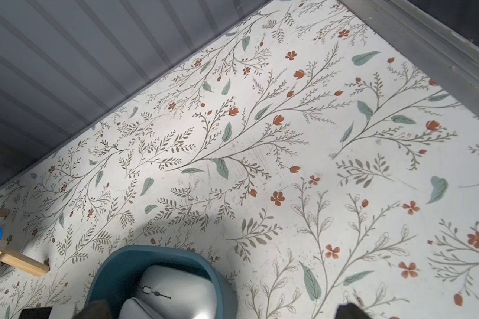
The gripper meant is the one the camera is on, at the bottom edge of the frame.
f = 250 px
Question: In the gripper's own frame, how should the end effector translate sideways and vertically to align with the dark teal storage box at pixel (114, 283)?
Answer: Move 13.2 cm left and 15.3 cm down.

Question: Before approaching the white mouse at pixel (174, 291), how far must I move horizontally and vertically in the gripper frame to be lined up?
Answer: Go 5.7 cm left and 14.5 cm down.

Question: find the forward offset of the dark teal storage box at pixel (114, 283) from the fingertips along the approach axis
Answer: That'd be 14.7 cm.

